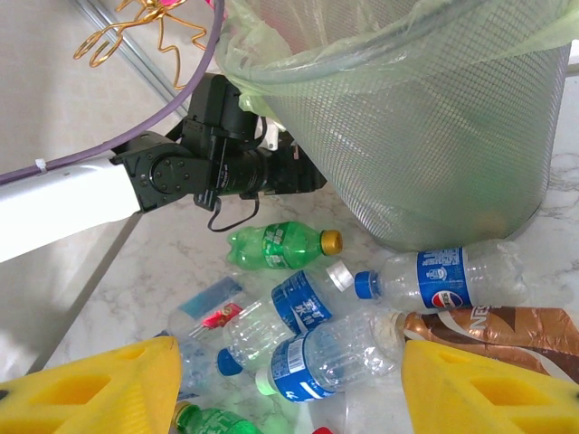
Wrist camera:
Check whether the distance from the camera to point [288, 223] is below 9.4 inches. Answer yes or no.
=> no
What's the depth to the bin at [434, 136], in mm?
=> approx. 236 millimeters
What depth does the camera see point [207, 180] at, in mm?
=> approx. 348 millimeters
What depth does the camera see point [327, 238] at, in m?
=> approx. 0.431 meters
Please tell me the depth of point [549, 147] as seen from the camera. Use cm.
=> approx. 31.3 centimeters
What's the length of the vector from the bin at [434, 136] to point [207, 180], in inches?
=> approx. 8.3 inches
